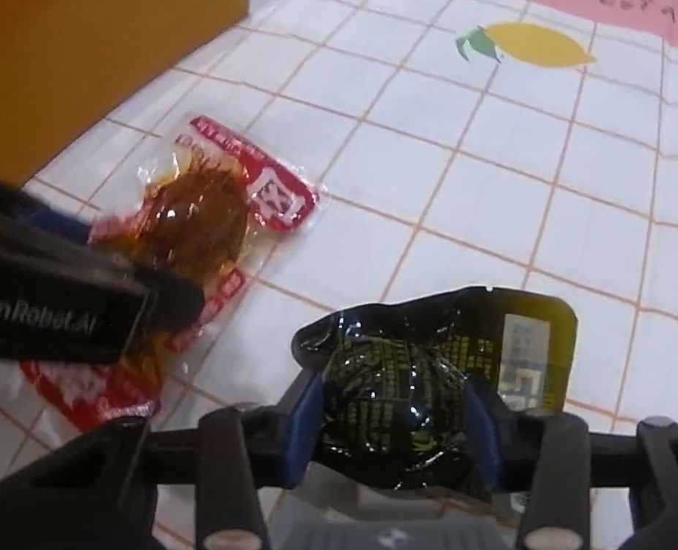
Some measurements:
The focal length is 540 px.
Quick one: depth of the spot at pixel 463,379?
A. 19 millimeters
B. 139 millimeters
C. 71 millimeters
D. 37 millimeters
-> B
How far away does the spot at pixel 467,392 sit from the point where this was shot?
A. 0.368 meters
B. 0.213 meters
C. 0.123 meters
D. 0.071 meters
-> C
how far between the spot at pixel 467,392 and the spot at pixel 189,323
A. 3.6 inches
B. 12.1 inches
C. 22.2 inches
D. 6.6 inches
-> A
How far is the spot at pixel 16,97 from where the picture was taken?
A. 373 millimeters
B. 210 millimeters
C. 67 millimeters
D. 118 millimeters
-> B
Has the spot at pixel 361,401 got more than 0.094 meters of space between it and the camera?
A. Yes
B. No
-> A
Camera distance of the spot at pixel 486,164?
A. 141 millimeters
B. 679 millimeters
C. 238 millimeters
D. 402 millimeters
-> C
